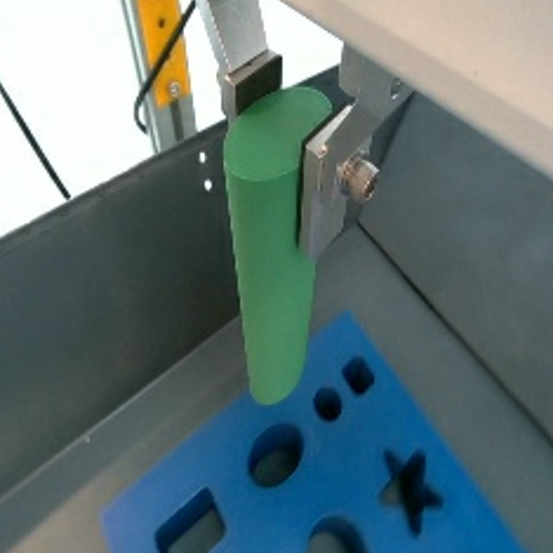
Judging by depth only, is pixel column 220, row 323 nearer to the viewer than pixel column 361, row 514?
No

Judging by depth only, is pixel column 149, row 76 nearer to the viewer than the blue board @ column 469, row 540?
No

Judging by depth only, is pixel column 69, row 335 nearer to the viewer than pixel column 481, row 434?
Yes

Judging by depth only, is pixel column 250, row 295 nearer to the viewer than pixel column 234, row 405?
Yes

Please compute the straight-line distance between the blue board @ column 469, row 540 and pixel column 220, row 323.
9.7 inches

